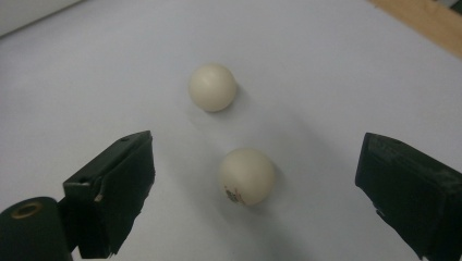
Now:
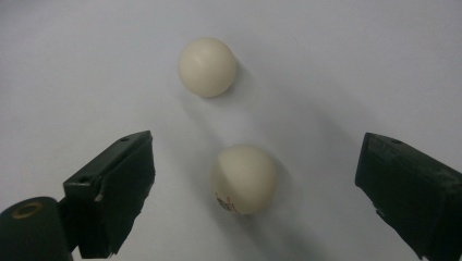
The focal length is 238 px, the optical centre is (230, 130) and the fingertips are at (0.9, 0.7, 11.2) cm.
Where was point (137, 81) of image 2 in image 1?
[149, 98]
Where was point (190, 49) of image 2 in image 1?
[199, 72]
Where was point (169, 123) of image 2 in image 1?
[177, 133]
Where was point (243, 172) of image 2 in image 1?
[247, 168]
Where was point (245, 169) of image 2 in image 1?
[249, 165]
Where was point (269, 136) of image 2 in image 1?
[266, 144]
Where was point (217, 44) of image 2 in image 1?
[222, 69]
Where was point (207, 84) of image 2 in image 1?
[212, 100]
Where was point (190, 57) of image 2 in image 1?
[199, 78]
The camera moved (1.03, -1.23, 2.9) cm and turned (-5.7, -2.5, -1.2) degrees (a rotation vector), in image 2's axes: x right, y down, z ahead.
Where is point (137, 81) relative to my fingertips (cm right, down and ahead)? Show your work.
Same point in image 1: (149, 98)
Lens distortion: small
With the camera's turn undone = (149, 98) rotated by (5.7, 2.5, 1.2) degrees = (160, 72)
Disparity in x = 160 - 137 = 23 px
Pixels from centre = 160 - 230 = -70 px
Depth = (focal length * move right - pixels from centre * move ahead) / disparity = (238 * 1.03 - (-70) * 2.9) / 23 = (245.14 - (-203)) / 23 = 448.14 / 23 = 19.5 cm
Right of the camera = (x - centre x) * depth / focal length = (137 - 230) * 19.5 / 238 = -7.6 cm
Down from the camera = (y - centre y) * depth / focal length = (81 - 130) * 19.5 / 238 = -4.0 cm
Offset = (right, down, depth) - fingertips = (-7.6, -4.0, 19.5) - (0.9, 0.7, 11.2) = (-8.5, -4.7, 8.3) cm
Between the fingers? no
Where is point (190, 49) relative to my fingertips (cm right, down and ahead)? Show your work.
Same point in image 1: (199, 72)
Lens distortion: small
With the camera's turn undone = (199, 72) rotated by (5.7, 2.5, 1.2) degrees = (210, 46)
Disparity in x = 210 - 190 = 20 px
Pixels from centre = 210 - 230 = -20 px
Depth = (focal length * move right - pixels from centre * move ahead) / disparity = (238 * 1.03 - (-20) * 2.9) / 20 = (245.14 - (-58)) / 20 = 303.14 / 20 = 15.2 cm
Right of the camera = (x - centre x) * depth / focal length = (190 - 230) * 15.2 / 238 = -2.6 cm
Down from the camera = (y - centre y) * depth / focal length = (49 - 130) * 15.2 / 238 = -5.2 cm
Offset = (right, down, depth) - fingertips = (-2.6, -5.2, 15.2) - (0.9, 0.7, 11.2) = (-3.5, -5.9, 4.0) cm
Between the fingers? no
